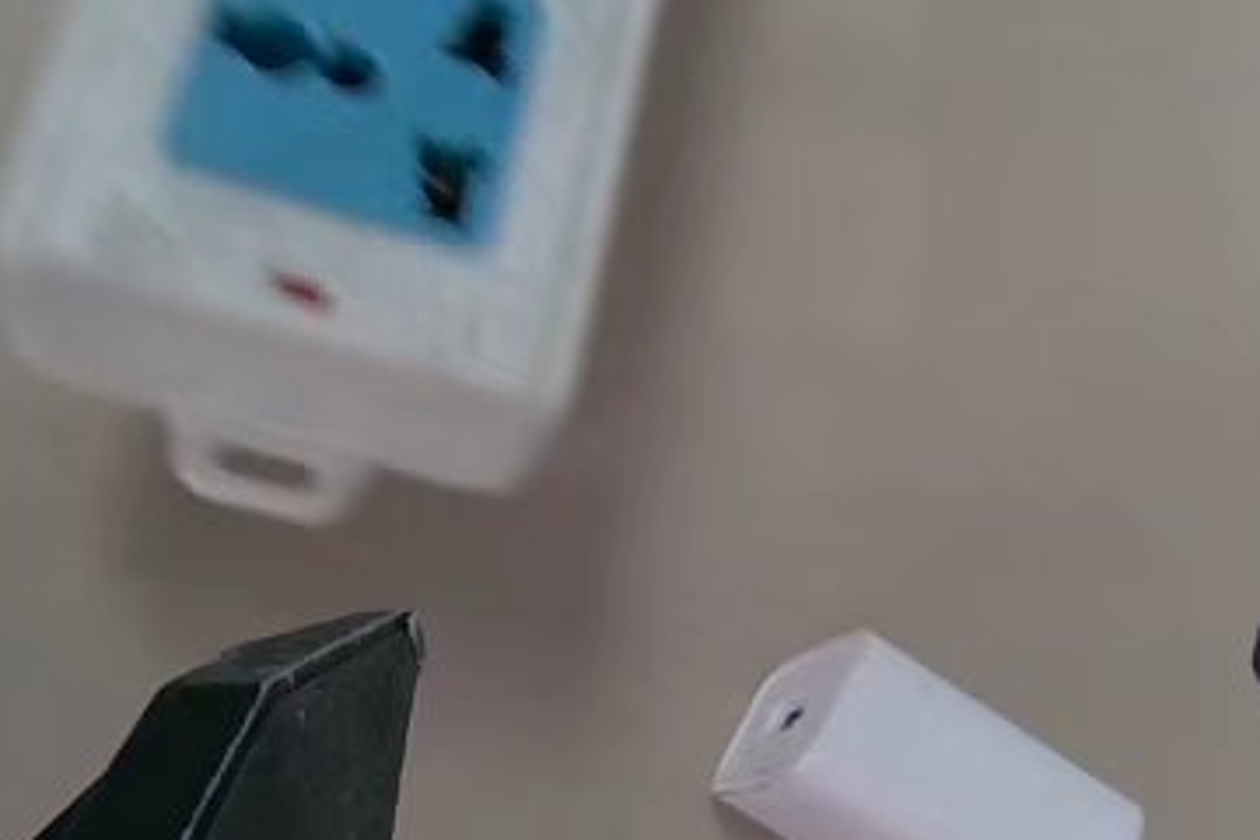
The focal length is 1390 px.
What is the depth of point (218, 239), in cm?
14.7
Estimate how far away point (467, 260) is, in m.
0.156
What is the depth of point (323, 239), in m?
0.151
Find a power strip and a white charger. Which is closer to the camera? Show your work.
Power strip: at (313, 176), depth ≈ 15.1 cm
White charger: at (904, 785), depth ≈ 18.5 cm
Compare the depths: 15.1 < 18.5
Closer: power strip
